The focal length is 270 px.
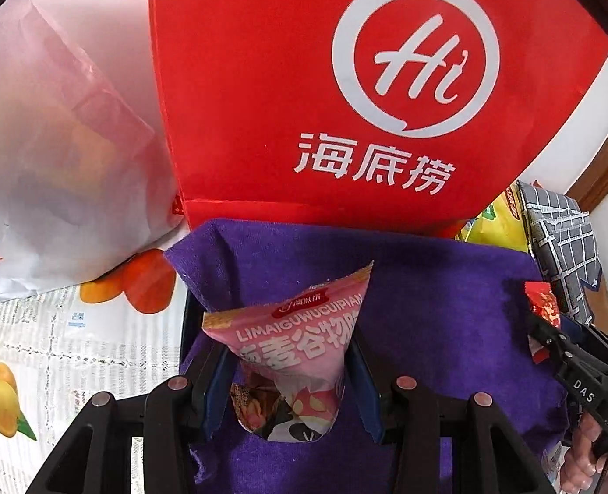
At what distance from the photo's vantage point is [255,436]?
0.415ft

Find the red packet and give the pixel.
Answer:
(543, 304)

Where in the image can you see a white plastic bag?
(32,156)

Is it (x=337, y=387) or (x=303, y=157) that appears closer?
(x=337, y=387)

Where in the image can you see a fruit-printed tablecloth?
(32, 374)

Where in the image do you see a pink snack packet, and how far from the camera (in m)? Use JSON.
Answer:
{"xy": [295, 339], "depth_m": 0.089}

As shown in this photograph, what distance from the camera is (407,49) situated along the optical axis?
0.083 m

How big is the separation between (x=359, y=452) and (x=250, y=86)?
0.674 ft

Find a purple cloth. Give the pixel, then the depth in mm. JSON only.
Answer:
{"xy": [427, 309], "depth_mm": 194}

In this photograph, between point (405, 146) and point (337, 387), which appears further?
point (405, 146)

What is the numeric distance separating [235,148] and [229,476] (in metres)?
0.180

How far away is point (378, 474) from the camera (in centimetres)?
12.2

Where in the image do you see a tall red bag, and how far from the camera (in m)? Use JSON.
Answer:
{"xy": [339, 89], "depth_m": 0.102}

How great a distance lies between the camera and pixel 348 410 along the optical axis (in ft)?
0.473

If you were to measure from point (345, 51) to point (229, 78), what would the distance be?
48 millimetres

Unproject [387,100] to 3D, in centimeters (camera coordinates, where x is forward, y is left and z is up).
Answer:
(10.6, -3.8, 6.7)

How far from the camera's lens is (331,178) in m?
0.148

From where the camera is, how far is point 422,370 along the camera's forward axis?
168 millimetres

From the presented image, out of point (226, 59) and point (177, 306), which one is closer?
point (226, 59)

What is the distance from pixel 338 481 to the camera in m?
0.117

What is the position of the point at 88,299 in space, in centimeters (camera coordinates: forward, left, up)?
(14.7, 15.6, -3.6)

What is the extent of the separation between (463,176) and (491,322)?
0.146 m

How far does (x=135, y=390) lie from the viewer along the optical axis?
126mm
